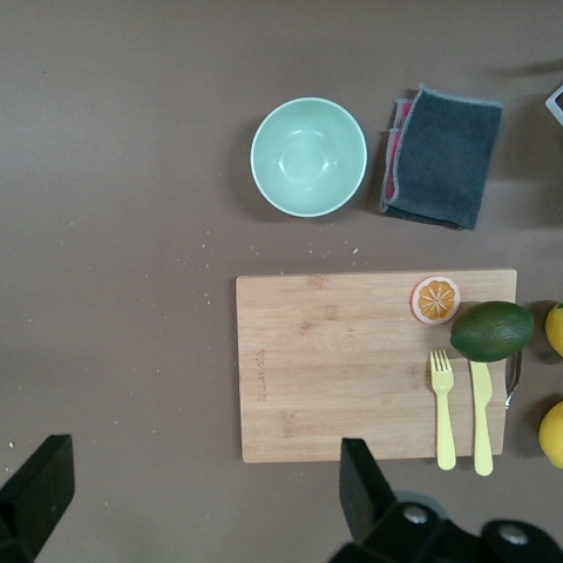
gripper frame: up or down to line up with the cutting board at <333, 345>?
Move down.
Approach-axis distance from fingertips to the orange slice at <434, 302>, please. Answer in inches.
14.3 in from the fingertips.
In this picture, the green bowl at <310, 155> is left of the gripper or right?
Should be right.
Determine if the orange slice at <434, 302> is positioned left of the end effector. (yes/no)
no
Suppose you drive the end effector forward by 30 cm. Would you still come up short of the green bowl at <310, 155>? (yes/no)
yes
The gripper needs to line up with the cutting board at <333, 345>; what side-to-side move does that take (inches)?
Maybe 4.9 in to the right.
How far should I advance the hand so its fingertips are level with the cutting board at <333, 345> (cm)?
37.3 cm.
